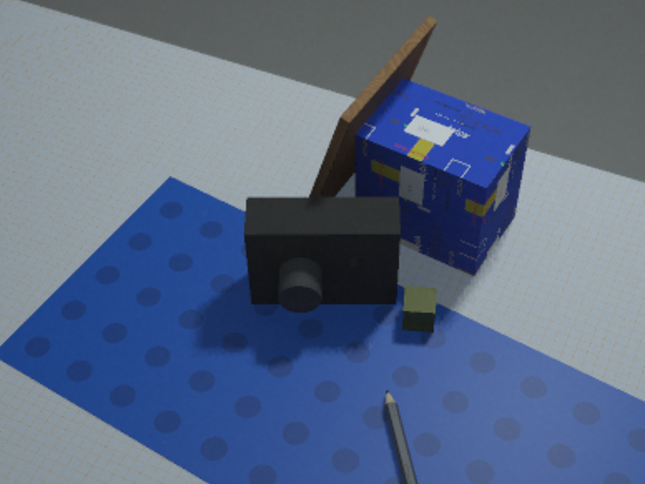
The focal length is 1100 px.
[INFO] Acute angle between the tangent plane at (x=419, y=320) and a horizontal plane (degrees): 88
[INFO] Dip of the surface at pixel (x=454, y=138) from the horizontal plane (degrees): 0
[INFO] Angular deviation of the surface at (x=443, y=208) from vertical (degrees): 0
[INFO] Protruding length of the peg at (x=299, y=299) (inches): 1.0
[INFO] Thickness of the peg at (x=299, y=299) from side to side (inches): 1.2
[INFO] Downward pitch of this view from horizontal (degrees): 49
